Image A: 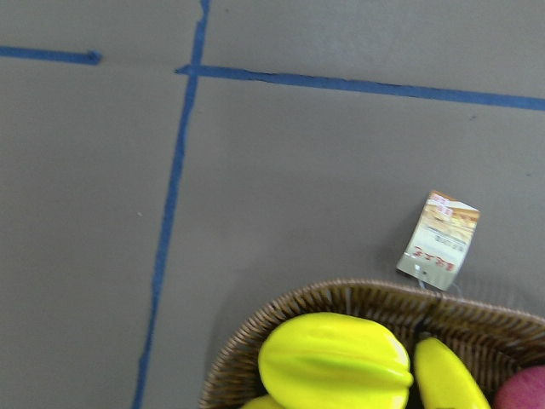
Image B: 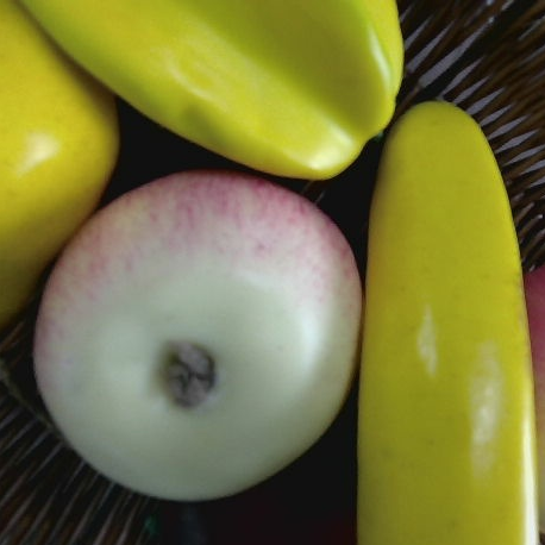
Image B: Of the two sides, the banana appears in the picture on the right.
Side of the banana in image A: right.
